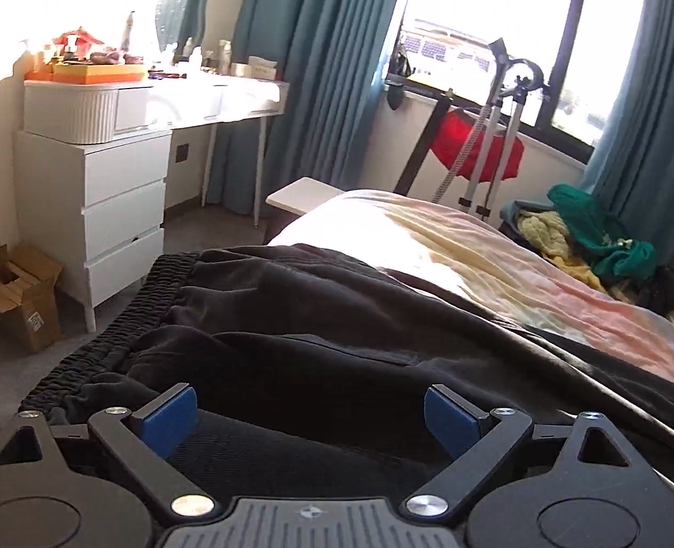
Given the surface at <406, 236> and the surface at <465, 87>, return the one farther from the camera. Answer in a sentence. Checking the surface at <406, 236> against the surface at <465, 87>, the farther from the camera turns out to be the surface at <465, 87>.
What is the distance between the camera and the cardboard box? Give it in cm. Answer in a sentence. The cardboard box appears at a camera distance of 91 centimeters.
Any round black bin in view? no
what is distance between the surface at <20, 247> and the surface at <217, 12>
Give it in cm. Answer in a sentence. Taking depth into account, the surface at <20, 247> and the surface at <217, 12> are 136 centimeters apart.
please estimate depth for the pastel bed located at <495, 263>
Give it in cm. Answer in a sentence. The camera sees the pastel bed located at <495, 263> at a depth of 68 centimeters.
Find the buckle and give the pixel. I don't see any buckle in this image.
